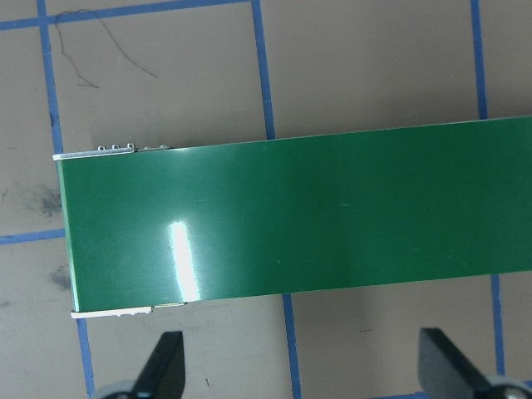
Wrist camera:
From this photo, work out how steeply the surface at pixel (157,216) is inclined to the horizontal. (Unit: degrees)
About 1 degree.

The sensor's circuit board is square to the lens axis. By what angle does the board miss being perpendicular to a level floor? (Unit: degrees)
About 87 degrees.

